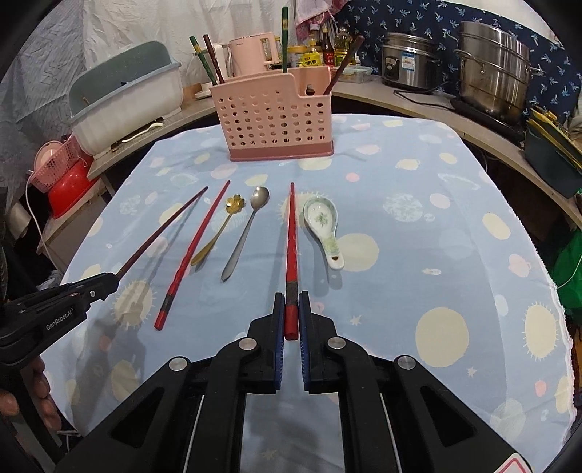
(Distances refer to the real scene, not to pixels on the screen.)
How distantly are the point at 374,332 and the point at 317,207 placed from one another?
0.154m

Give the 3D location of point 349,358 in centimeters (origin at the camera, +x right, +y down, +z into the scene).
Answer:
(1.8, 3.7, 6.5)

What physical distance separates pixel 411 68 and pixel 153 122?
96.3 cm

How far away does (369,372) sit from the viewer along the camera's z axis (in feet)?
0.192

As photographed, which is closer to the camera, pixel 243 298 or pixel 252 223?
pixel 243 298

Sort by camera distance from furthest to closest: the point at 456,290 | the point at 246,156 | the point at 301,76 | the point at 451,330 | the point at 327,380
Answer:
the point at 246,156 → the point at 301,76 → the point at 456,290 → the point at 451,330 → the point at 327,380

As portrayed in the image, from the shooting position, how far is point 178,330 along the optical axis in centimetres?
18.5

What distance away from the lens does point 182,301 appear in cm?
20.7

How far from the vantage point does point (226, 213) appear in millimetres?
289

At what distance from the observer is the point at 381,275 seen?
0.650 ft

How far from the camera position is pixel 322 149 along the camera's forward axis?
349mm

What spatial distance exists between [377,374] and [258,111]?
1.166ft

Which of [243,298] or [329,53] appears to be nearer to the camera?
[243,298]

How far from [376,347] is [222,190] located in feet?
0.951

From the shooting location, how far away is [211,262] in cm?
23.6

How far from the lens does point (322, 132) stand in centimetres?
32.6

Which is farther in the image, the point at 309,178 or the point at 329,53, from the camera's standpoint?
the point at 329,53

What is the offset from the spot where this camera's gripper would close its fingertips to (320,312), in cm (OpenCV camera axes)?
(2.2, 2.1, 5.5)

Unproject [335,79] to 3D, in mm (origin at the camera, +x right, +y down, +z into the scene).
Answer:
(59, -229, 248)

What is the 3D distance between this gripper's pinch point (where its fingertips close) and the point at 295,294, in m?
0.008

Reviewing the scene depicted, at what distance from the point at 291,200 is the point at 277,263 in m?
0.085

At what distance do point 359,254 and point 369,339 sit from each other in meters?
0.088

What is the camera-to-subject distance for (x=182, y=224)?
0.286 metres

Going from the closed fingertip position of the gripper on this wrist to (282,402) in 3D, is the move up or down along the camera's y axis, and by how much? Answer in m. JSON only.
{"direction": "down", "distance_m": 0.079}

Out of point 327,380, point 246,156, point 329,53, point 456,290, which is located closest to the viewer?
point 327,380

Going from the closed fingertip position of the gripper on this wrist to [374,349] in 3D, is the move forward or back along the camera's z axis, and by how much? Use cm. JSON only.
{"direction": "forward", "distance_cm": 2.4}

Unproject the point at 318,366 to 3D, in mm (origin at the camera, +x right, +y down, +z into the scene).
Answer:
(9, 40, 66)
